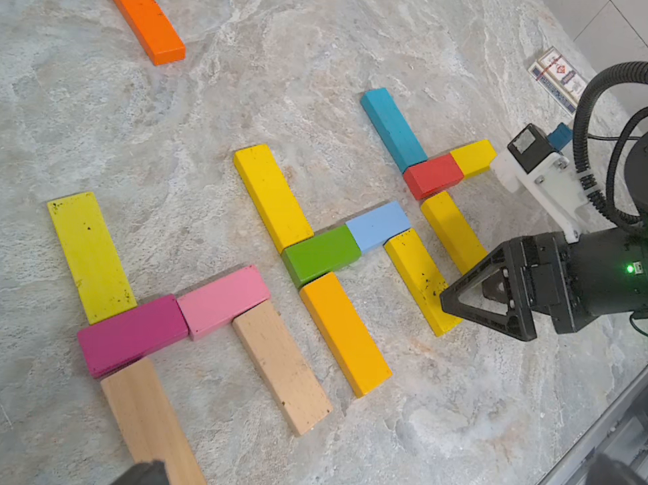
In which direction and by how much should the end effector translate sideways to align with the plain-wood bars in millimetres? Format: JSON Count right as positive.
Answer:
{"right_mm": -137}
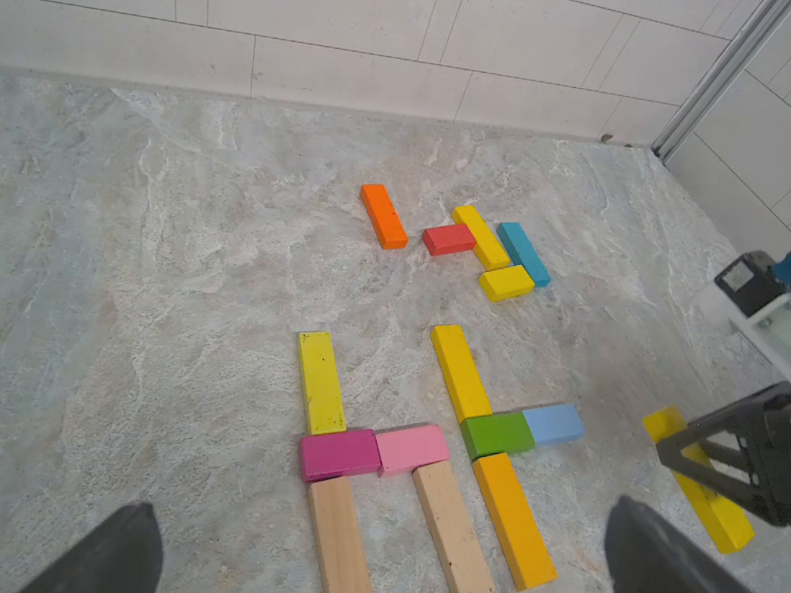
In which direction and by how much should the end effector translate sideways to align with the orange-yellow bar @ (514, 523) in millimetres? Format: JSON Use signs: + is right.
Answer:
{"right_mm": 100}
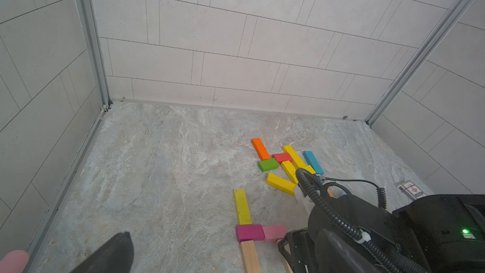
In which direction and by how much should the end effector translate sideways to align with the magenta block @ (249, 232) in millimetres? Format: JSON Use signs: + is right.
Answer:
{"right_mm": 51}
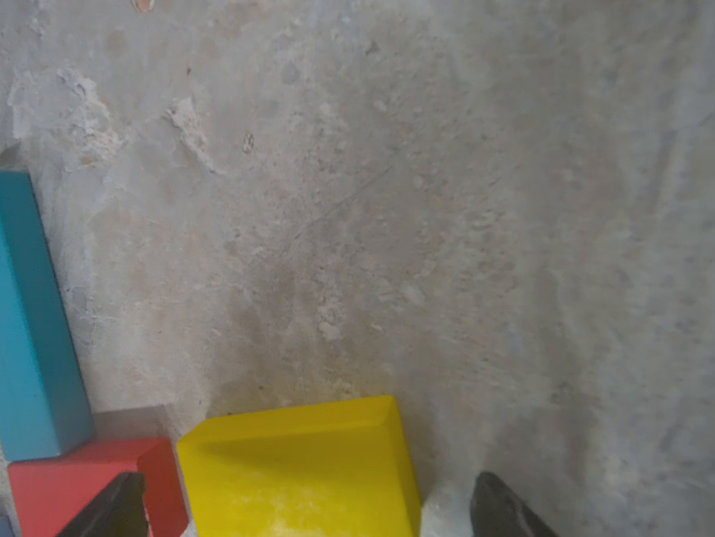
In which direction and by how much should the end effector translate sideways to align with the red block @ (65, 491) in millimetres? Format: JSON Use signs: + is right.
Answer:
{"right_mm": -78}
